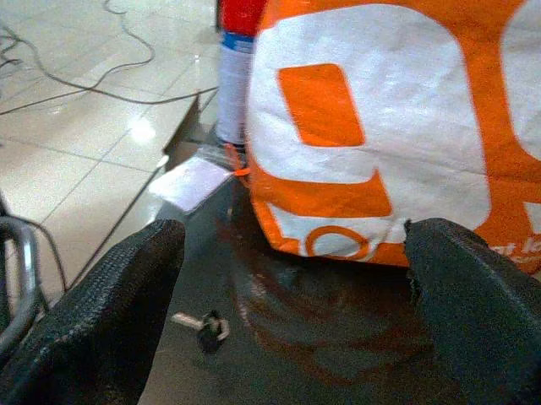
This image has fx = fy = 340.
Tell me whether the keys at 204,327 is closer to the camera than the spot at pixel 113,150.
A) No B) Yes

B

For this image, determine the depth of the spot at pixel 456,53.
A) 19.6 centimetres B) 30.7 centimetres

A

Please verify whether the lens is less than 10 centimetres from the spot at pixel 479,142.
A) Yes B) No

B

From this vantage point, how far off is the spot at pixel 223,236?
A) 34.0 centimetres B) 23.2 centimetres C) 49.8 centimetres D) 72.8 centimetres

A

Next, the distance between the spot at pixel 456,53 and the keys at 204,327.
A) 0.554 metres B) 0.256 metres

B

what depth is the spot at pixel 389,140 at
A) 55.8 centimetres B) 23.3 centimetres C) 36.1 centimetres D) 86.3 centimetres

B

